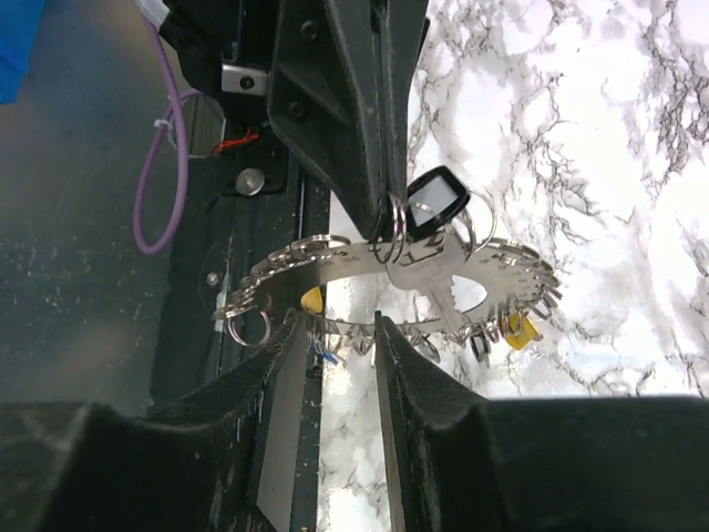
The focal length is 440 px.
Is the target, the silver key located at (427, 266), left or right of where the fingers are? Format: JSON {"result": "right"}
